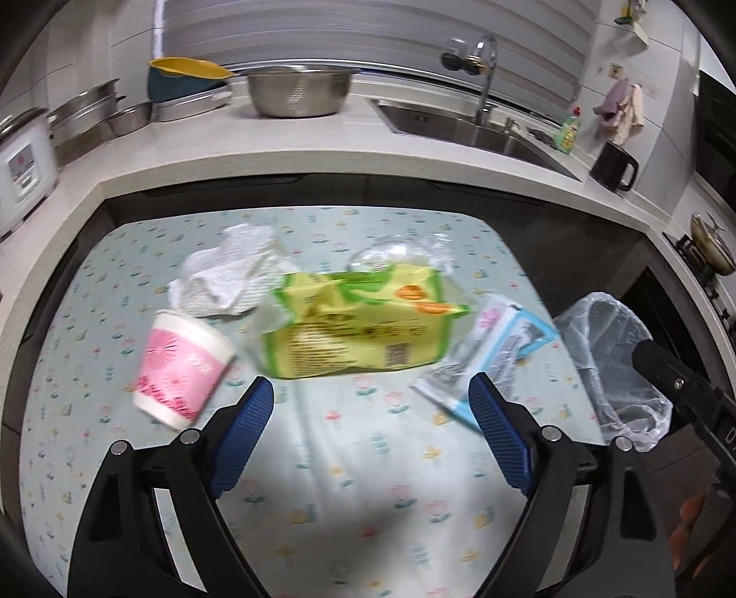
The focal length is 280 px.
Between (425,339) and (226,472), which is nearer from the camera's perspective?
(226,472)

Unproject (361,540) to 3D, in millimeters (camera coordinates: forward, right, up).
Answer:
(147, -5, -171)

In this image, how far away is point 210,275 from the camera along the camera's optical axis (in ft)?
0.754

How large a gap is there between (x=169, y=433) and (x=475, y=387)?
0.233 metres

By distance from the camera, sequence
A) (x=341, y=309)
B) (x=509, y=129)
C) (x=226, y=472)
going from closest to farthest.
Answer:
(x=226, y=472) → (x=341, y=309) → (x=509, y=129)

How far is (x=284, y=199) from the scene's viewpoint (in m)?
0.434

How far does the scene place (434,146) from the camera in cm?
46.8

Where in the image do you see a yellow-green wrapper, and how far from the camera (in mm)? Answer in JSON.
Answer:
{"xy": [359, 330], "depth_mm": 225}

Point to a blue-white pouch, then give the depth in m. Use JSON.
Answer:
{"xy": [497, 354], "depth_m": 0.200}

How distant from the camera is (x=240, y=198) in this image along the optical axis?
411 millimetres

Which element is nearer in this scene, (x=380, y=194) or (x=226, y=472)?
(x=226, y=472)

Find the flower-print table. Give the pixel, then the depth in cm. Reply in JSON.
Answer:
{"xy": [349, 460], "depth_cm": 18.7}

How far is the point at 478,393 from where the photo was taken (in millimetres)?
103

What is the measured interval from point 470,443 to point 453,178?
418 millimetres

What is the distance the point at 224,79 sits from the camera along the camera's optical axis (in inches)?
21.69

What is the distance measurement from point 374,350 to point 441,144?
0.448 m

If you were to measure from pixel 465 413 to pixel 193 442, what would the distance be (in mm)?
200

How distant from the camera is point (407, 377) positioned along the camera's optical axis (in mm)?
239

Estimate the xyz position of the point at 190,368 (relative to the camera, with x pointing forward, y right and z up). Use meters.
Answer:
(0.178, -0.134, -0.052)

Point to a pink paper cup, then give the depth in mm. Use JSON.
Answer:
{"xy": [181, 367], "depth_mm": 173}

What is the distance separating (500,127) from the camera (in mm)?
826
